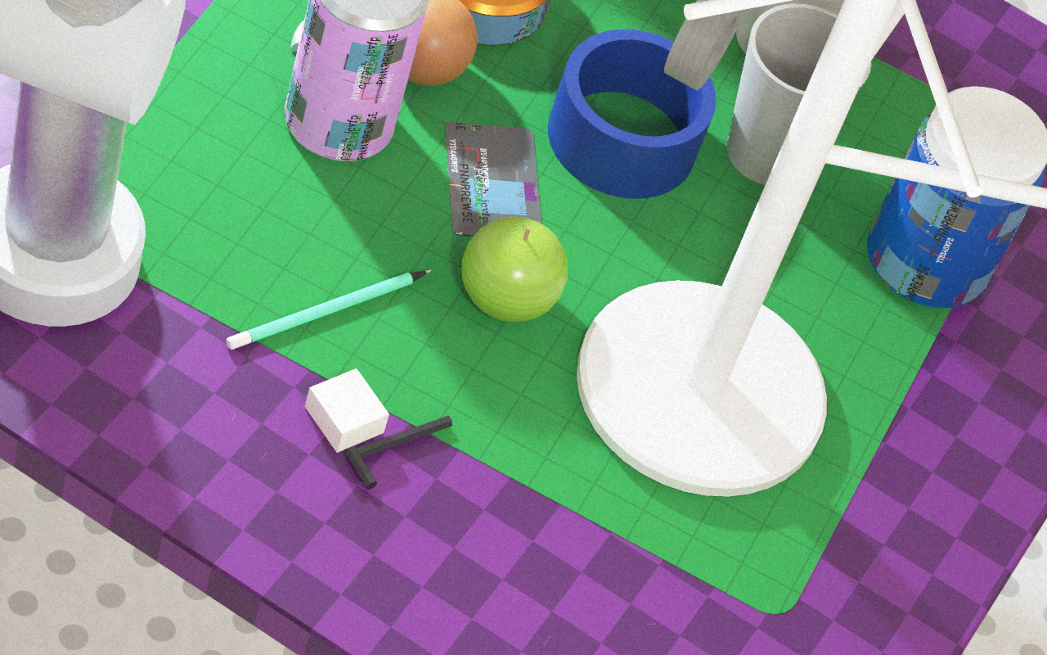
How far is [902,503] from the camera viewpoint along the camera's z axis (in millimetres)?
1700

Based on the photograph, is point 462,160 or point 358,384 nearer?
point 358,384

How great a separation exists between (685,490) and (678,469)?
0.045 feet

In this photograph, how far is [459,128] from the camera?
5.901ft

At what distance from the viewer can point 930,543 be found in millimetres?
1688

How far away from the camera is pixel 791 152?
5.050 feet

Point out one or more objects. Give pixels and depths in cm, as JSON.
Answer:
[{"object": "pen", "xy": [323, 309], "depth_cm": 168.8}, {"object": "card", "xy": [490, 175], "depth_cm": 178.1}]

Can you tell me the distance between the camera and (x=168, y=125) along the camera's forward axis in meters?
1.753

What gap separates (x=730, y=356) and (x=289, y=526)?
0.265m

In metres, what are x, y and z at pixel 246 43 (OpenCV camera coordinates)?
(-0.166, -0.170, 1.805)

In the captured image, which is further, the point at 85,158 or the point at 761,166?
the point at 761,166

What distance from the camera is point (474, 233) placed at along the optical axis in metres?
1.752

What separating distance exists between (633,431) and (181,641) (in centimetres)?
102.5

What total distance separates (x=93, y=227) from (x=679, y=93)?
0.393m

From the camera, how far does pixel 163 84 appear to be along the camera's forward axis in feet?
5.812

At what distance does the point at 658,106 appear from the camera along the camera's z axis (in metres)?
1.843

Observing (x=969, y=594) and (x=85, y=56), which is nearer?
(x=85, y=56)

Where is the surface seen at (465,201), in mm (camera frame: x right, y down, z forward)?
(-34, -74, 1765)
